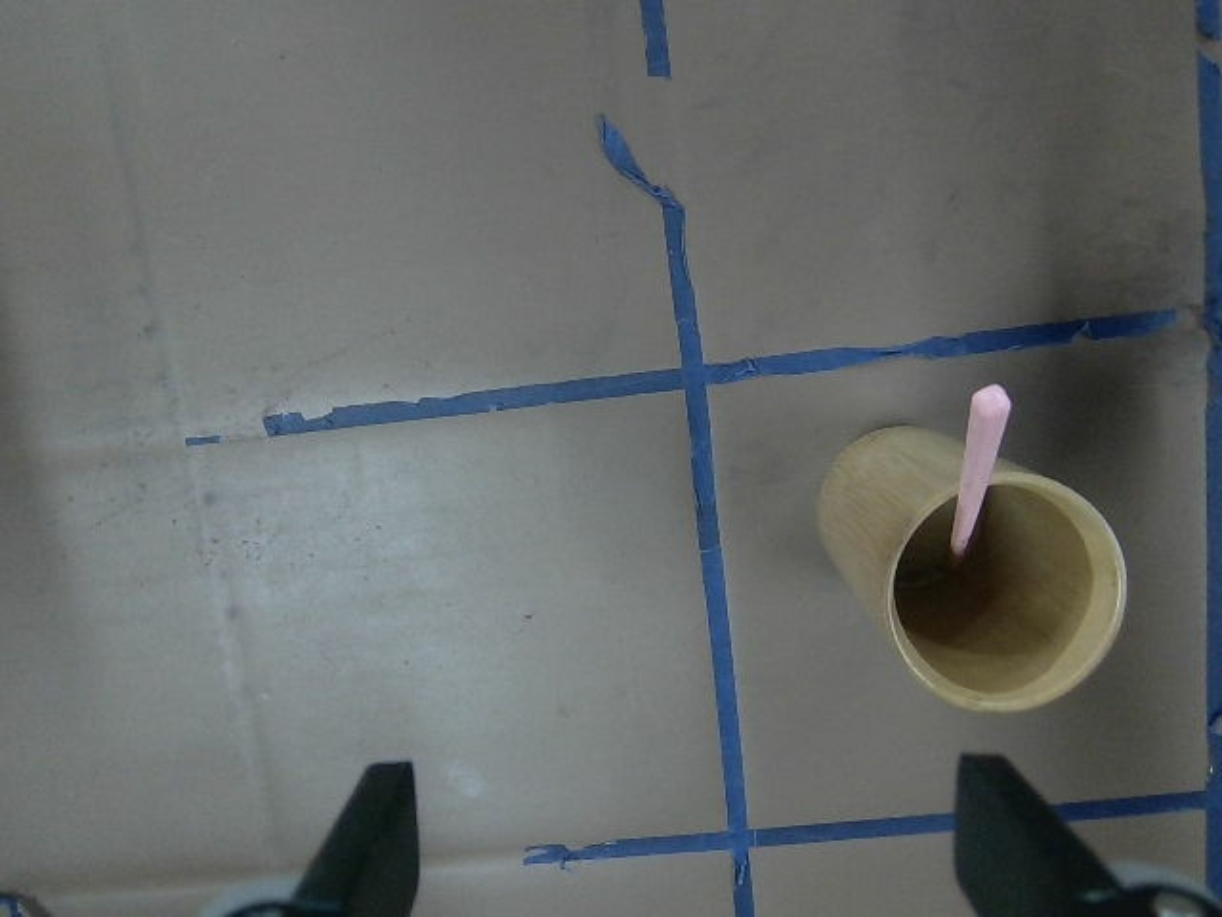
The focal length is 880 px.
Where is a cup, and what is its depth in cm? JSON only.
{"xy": [1003, 629], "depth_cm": 34.4}
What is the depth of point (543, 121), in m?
0.40
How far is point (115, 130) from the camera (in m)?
0.41
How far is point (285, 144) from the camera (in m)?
0.40
